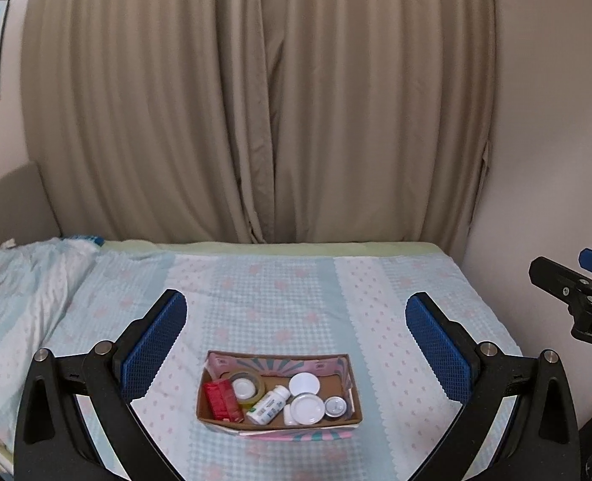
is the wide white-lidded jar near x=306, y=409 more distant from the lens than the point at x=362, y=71 no
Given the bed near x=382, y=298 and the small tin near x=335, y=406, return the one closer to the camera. the small tin
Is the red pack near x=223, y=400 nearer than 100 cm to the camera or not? yes
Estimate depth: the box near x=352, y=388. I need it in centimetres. around 49.7 cm
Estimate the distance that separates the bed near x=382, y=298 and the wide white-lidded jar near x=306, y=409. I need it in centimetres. around 50.9 cm
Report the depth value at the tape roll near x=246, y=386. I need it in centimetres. around 54.3 cm
